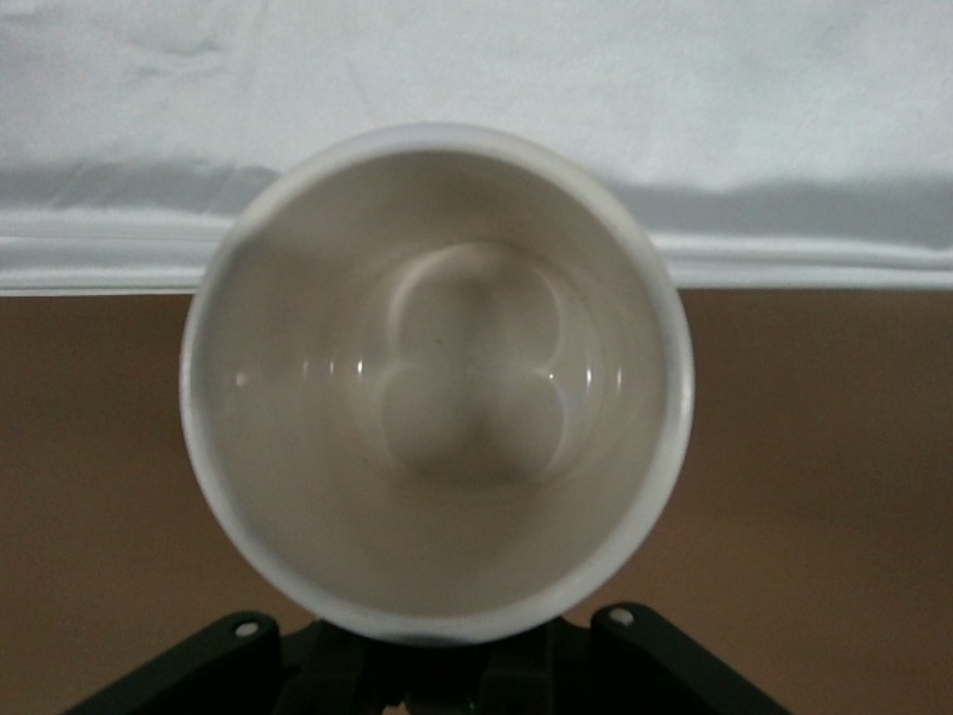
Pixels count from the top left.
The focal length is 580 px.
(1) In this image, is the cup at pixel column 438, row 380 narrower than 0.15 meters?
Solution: Yes.
